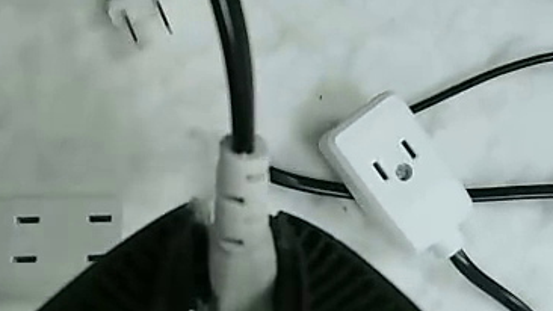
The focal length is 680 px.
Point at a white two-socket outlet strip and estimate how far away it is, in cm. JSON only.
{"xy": [37, 240], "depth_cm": 21.1}
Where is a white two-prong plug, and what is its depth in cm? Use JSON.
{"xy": [236, 234], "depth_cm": 11.9}
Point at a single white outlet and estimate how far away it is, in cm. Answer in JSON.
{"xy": [396, 166], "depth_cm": 22.6}
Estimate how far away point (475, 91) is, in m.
0.264
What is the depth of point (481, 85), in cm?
26.5
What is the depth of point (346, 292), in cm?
11.2
